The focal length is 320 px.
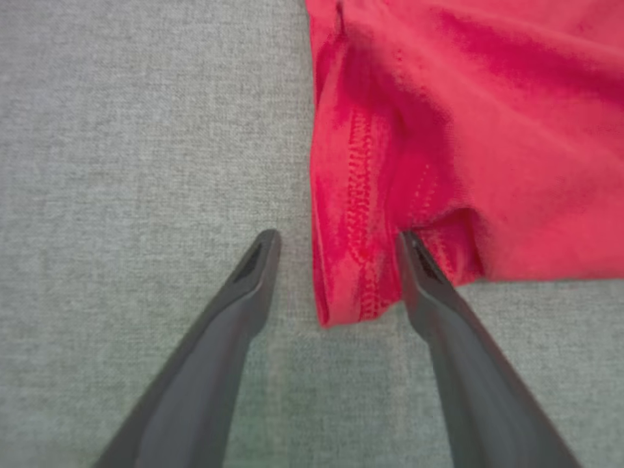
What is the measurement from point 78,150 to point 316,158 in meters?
0.079

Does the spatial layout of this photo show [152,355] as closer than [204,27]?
Yes

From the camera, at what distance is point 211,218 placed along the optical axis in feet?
0.336

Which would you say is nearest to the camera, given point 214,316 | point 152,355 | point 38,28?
point 214,316

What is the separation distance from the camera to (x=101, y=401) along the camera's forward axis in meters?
0.094

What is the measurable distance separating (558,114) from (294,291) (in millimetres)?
114

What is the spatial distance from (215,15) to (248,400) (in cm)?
13.7

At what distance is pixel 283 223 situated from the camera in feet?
0.337

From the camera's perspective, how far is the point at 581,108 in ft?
0.351

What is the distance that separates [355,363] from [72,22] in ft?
0.531

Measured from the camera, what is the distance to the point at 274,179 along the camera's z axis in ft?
0.345

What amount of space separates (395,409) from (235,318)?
60 mm

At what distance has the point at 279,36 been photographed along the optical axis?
4.63 inches

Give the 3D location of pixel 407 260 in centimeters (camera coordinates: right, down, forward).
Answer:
(2.8, 0.7, 9.0)

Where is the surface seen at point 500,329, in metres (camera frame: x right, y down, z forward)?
(0.061, 0.031, 0.100)

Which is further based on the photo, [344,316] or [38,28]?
[38,28]

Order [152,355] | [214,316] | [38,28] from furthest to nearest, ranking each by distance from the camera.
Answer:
[38,28] > [152,355] > [214,316]

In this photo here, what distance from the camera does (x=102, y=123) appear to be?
10.8 centimetres

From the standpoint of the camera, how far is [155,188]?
10.4 centimetres

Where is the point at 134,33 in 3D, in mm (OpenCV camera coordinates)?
(-67, -76, 117)

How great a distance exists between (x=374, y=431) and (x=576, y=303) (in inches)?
3.14

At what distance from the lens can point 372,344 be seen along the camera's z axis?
0.324 feet

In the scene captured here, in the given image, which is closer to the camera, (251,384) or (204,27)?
(251,384)
